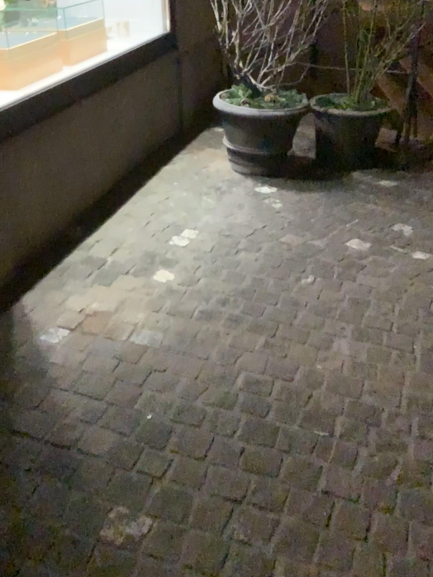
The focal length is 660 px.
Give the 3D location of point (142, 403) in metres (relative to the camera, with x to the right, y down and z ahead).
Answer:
(-0.23, 0.35, 2.04)

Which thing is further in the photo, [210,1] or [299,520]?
[210,1]

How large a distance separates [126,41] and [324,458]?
2871 millimetres

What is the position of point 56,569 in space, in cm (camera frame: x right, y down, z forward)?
(-37, 64, 151)

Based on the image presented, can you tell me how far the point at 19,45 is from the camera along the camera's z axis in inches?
118

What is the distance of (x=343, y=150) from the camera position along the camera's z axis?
13.1 ft

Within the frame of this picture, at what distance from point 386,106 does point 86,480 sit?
10.2 feet

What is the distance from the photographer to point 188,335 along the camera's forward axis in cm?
238

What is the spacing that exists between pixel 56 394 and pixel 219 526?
2.26 feet

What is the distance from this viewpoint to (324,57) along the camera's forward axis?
4075 mm

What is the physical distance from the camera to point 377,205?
11.7 ft

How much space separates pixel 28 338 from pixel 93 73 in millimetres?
1524

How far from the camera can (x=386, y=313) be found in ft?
8.49

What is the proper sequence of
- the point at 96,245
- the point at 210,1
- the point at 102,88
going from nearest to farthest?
1. the point at 96,245
2. the point at 102,88
3. the point at 210,1

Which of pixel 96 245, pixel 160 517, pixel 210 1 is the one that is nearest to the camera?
pixel 160 517

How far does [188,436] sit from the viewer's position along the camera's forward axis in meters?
1.92

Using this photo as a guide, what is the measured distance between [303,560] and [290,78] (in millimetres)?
3005

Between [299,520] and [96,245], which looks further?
[96,245]

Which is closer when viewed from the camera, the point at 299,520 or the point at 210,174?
the point at 299,520

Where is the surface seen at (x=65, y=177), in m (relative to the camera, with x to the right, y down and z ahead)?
(-0.72, -0.52, 3.08)

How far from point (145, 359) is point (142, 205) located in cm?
136

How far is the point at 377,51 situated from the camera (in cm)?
389

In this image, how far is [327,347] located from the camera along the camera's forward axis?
237 centimetres
